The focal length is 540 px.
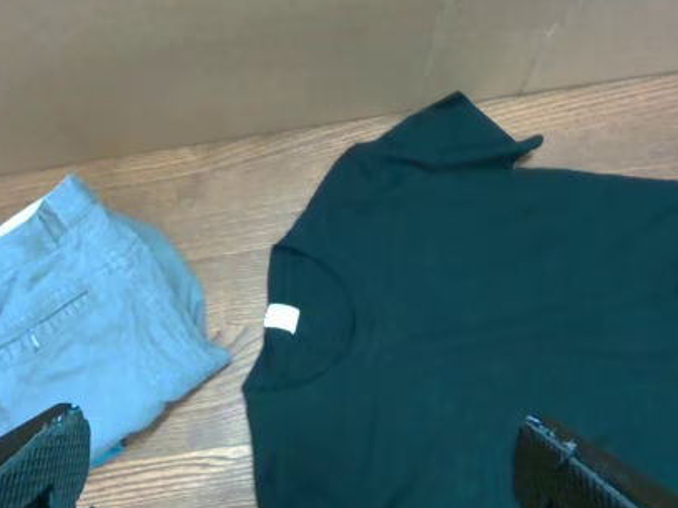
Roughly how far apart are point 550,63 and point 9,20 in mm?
602

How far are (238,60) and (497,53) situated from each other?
304mm

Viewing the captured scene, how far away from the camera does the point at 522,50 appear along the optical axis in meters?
0.646

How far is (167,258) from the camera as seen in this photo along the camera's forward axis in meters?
0.593

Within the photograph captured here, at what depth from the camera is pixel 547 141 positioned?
2.286ft

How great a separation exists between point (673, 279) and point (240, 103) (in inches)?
20.84

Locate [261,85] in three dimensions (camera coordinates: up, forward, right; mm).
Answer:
(192, 607, -89)

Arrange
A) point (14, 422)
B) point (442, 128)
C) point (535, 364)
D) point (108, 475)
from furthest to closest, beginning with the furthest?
point (442, 128)
point (535, 364)
point (108, 475)
point (14, 422)

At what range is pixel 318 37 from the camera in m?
0.556

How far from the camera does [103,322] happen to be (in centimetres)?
50.3

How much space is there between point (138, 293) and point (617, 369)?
493mm

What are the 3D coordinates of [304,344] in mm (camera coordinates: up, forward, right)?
(-97, 580, -38)

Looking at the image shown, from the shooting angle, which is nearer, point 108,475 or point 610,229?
point 108,475

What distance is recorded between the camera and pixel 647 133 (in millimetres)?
702

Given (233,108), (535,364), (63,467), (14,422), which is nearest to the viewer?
(63,467)

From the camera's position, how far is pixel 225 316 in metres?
0.595

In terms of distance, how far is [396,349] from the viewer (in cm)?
58.1

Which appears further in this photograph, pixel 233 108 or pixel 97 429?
pixel 233 108

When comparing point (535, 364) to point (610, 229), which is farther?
point (610, 229)

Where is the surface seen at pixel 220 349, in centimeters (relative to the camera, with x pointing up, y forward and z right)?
(-9.8, 55.1, -12.3)

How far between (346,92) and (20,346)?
17.70 inches

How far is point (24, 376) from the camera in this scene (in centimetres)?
48.5

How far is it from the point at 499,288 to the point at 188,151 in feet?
1.365
